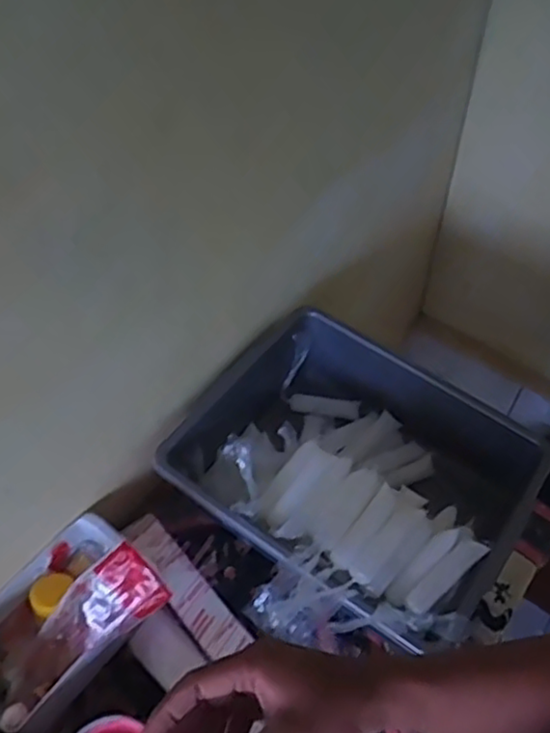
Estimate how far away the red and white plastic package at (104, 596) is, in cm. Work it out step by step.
Edges: (40, 637), (142, 557)
Real size ≈ 12.7 cm
Apparent size = sqrt((142 - 40)^2 + (637 - 557)^2) = 130 px
Focal length ≈ 670 px
Depth = focal length * real size / apparent size = 670 * 12.7 / 130 = 65.5 cm
